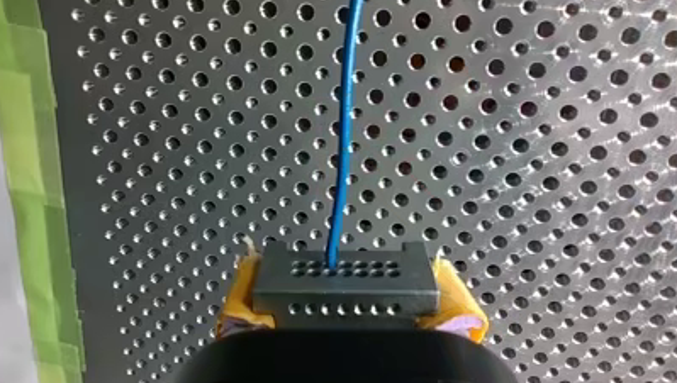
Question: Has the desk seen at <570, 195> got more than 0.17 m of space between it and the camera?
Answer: Yep

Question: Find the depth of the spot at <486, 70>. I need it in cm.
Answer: Depth: 27 cm.

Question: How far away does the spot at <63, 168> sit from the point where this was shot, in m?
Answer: I'd estimate 0.33 m.

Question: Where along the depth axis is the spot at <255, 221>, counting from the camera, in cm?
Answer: The depth is 32 cm.

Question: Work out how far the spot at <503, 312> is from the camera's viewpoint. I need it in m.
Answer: Roughly 0.33 m.

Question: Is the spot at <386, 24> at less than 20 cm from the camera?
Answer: Nope

